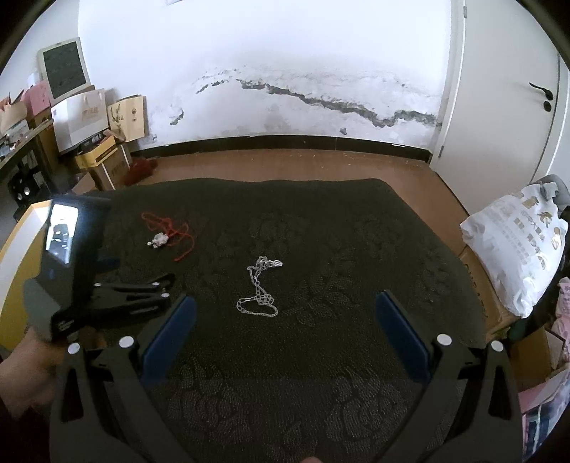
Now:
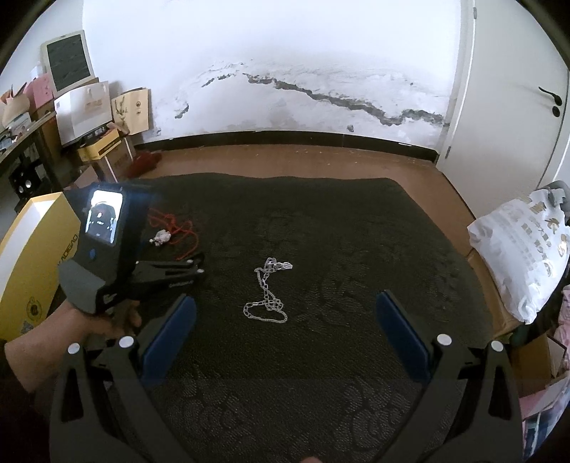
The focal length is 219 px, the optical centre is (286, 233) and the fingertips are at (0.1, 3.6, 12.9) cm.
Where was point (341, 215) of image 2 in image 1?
[330, 215]
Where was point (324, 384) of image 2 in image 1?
[315, 374]
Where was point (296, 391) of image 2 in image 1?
[288, 380]
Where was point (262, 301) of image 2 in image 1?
[254, 296]
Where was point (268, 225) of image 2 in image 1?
[260, 226]
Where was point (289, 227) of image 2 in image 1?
[280, 228]
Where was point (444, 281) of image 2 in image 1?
[432, 275]
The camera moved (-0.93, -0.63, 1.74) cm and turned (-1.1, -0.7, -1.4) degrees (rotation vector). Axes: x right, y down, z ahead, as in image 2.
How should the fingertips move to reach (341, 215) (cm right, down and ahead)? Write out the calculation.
Same point in image 1: (330, 215)
Lens distortion: small
With the camera's turn undone = (330, 215) rotated by (1.1, 0.7, 1.4) degrees = (333, 212)
Disparity in x = 333 - 341 = -8 px, too small to triangulate
Depth by eye ≈ 33.7 cm
Right of the camera ≈ 8.7 cm
Down from the camera ≈ -2.9 cm
From the fingertips = (right, down, depth) - fingertips = (8.7, -2.9, 33.7) - (0.1, 3.6, 12.9) = (8.6, -6.5, 20.8) cm
Would the fingertips close on that exact spot? no
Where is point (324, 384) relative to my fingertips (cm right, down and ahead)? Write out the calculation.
Same point in image 1: (315, 374)
Lens distortion: too large to triangulate
Depth by eye ≈ 17.5 cm
Right of the camera ≈ 3.8 cm
Down from the camera ≈ 14.8 cm
From the fingertips = (right, down, depth) - fingertips = (3.8, 14.8, 17.5) - (0.1, 3.6, 12.9) = (3.7, 11.2, 4.6) cm
Would the fingertips close on that exact spot? no
